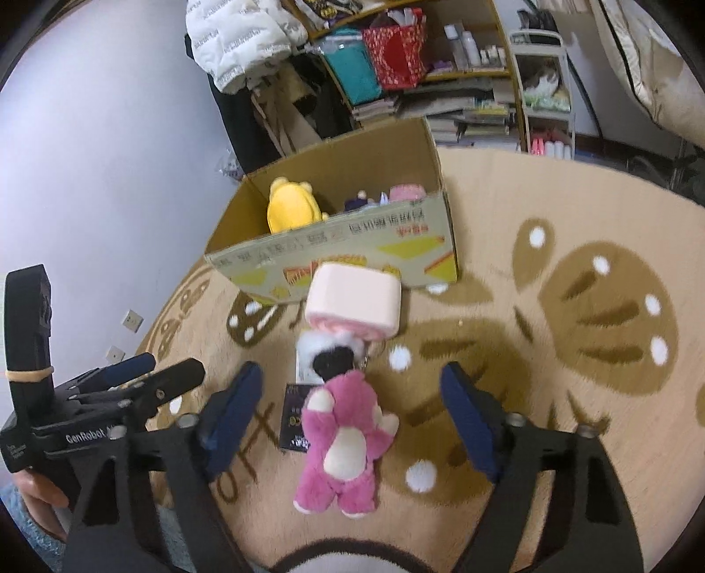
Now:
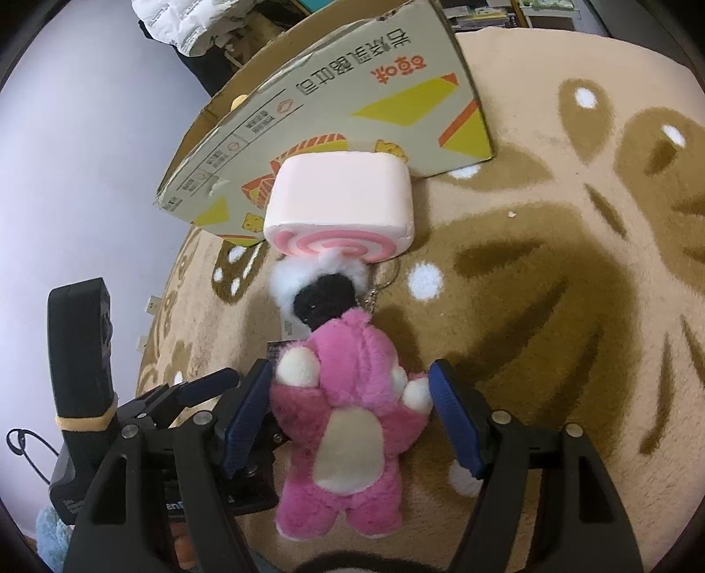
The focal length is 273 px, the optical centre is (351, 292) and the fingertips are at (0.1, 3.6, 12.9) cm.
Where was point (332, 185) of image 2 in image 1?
[354, 292]
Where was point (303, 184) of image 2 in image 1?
[336, 288]
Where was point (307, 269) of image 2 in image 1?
[328, 340]
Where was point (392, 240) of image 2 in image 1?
[384, 331]
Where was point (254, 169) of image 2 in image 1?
[298, 261]
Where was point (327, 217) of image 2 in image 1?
[348, 313]
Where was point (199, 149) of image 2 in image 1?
[268, 240]
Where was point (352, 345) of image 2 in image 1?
[353, 391]
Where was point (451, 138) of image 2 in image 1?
[433, 269]
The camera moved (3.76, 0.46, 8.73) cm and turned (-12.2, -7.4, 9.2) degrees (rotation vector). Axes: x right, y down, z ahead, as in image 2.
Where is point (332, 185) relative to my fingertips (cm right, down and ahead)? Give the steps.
Same point in image 1: (354, 292)
Lens distortion: small
Without the rotation = (354, 292) rotated by (12.2, 7.4, -9.2) degrees = (385, 229)
Shift in x = 385 - 332 = 53 px
Pixels from centre = 385 - 351 = 34 px
Depth = (focal length * move right - pixels from centre * move ahead) / shift = (273 * 3.76 - 34 * 8.73) / 53 = (1026.48 - 296.82) / 53 = 729.66 / 53 = 13.8 cm
Right of the camera ≈ -1.1 cm
Down from the camera ≈ -5.7 cm
Offset = (right, down, depth) - fingertips = (-1.1, -5.7, 13.8) - (0.1, 3.6, 12.9) = (-1.2, -9.3, 0.9) cm
Between the fingers? no
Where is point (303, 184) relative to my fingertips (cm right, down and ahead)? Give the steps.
Same point in image 1: (336, 288)
Lens distortion: small
Without the rotation = (336, 288) rotated by (12.2, 7.4, -9.2) degrees = (366, 229)
Shift in x = 366 - 303 = 63 px
Pixels from centre = 366 - 351 = 15 px
Depth = (focal length * move right - pixels from centre * move ahead) / shift = (273 * 3.76 - 15 * 8.73) / 63 = (1026.48 - 130.95) / 63 = 895.53 / 63 = 14.2 cm
Right of the camera ≈ -2.7 cm
Down from the camera ≈ -6.1 cm
Offset = (right, down, depth) - fingertips = (-2.7, -6.1, 14.2) - (0.1, 3.6, 12.9) = (-2.8, -9.7, 1.3) cm
Between the fingers? no
